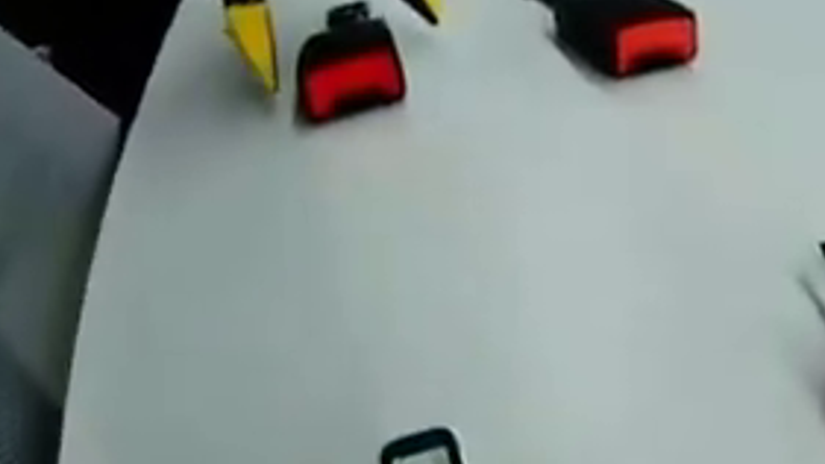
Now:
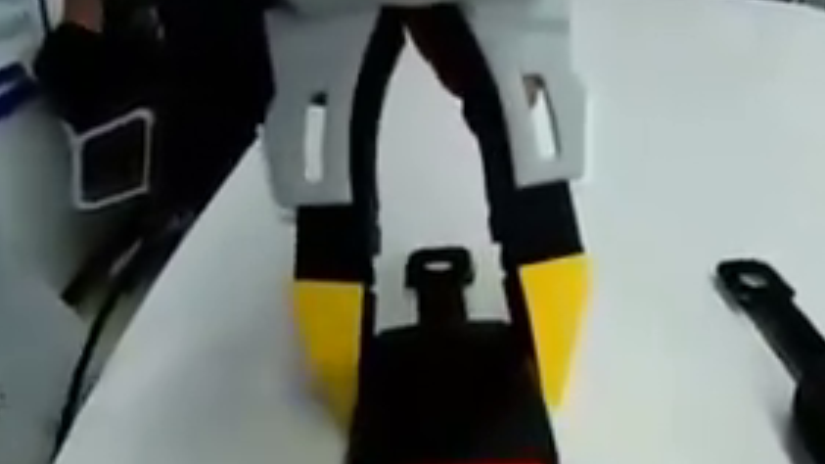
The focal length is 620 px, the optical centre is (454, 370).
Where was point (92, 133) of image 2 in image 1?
out of view
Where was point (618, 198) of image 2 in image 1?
out of view
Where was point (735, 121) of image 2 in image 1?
out of view
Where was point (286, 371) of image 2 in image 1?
[253, 86]
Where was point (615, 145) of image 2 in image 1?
out of view
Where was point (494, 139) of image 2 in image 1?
out of view
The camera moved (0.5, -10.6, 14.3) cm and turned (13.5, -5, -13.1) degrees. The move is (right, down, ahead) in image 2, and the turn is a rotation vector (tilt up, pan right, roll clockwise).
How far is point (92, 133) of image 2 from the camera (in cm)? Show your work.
Same point in image 1: out of view, so can't triangulate
Estimated depth: about 144.5 cm
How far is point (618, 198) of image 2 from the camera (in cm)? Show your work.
Same point in image 1: out of view, so can't triangulate
Estimated depth: about 31.1 cm
